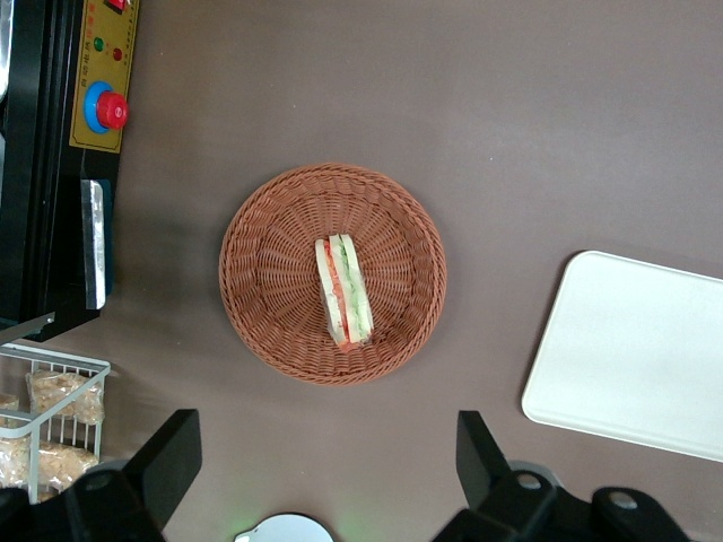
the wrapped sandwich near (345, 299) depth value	528 mm
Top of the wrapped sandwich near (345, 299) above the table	123 mm
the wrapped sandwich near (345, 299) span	144 mm
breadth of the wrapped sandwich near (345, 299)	52 mm
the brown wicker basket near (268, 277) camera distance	613 mm
